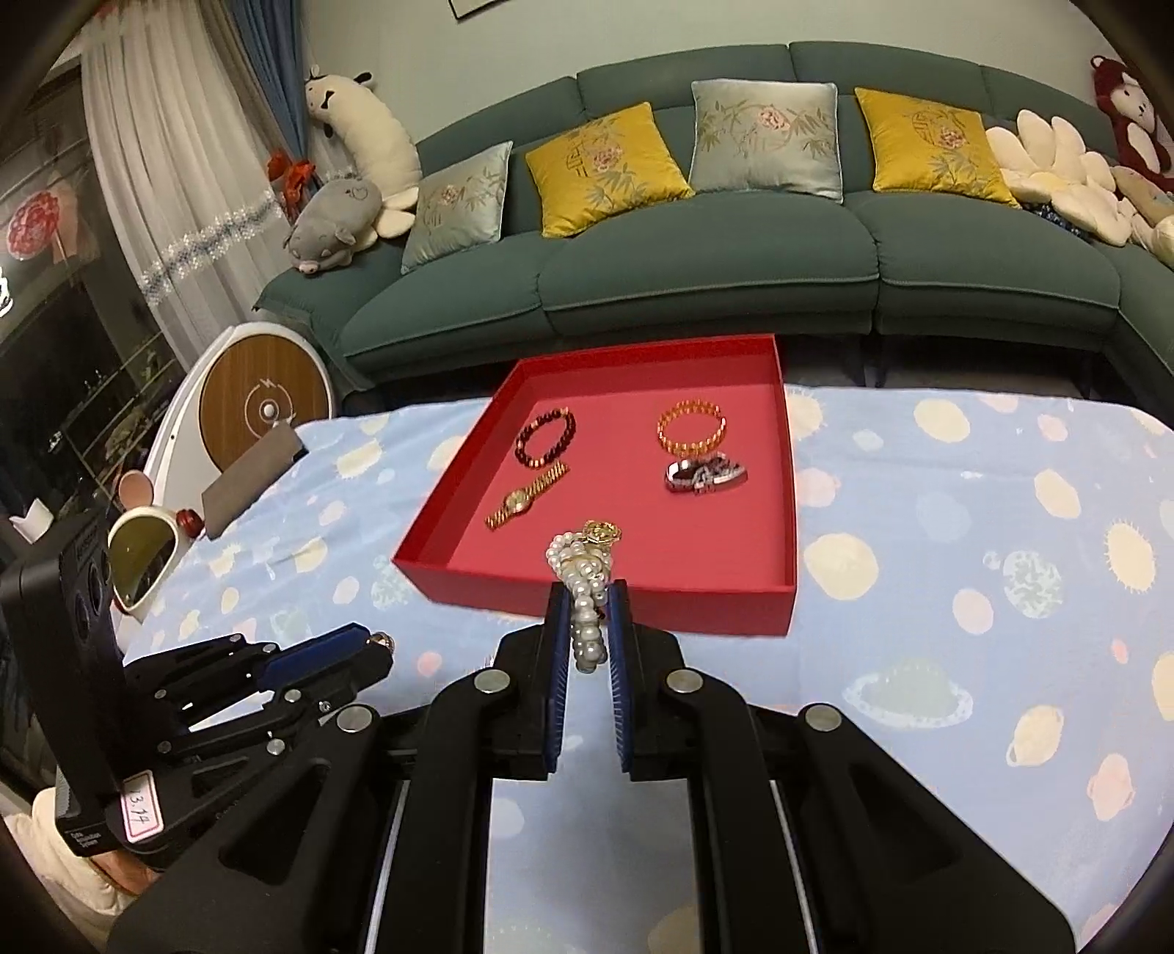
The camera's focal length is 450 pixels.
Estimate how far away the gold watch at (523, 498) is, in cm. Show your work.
Physical size ≈ 7.7 cm
Endpoints: (486, 523), (567, 469)
Size in the image = √((567 − 486)² + (523 − 469)²) = 97 px
Depth = focal length × physical size / size in the image = 450 × 7.7 / 97 = 35.7 cm
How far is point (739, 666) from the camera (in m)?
0.21
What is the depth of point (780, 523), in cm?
26.6
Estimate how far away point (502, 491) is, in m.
0.36
